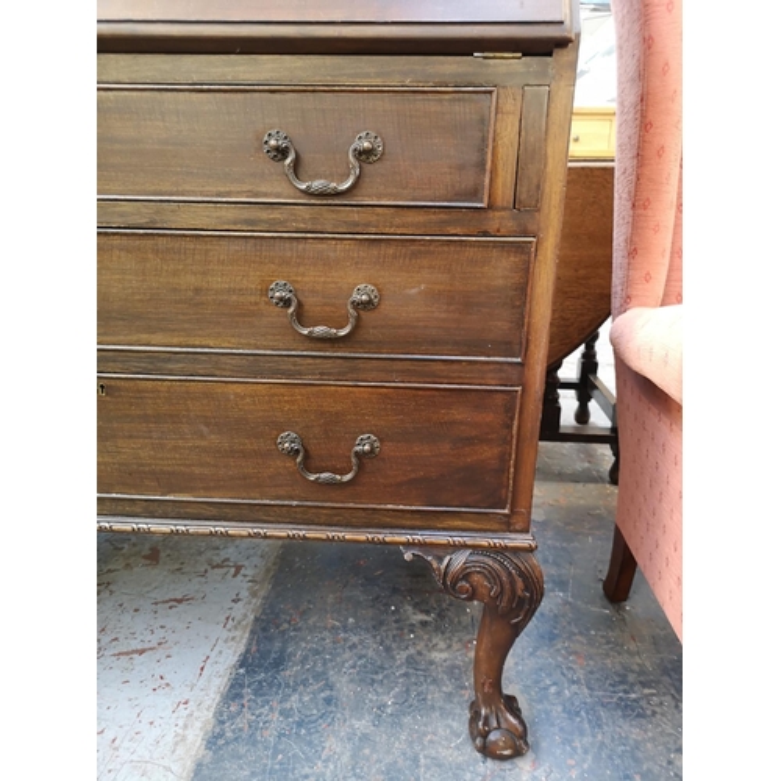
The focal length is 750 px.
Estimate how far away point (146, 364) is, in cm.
80.1
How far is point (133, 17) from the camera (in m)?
0.702
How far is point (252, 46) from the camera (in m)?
0.706
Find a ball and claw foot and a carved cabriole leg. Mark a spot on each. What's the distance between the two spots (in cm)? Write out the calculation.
Ball and claw foot: pixel (499, 728), depth ≈ 87.1 cm
Carved cabriole leg: pixel (494, 633), depth ≈ 86.5 cm
Difference in the image plane ≈ 11.3 cm
Depth difference = 87.1 - 86.5 = 0.6 cm
Total distance = √(difference in the image plane² + depth difference²) = √(11.3² + 0.6²) = 11.3 cm
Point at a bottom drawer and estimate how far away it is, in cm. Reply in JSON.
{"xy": [327, 430], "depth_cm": 80.6}
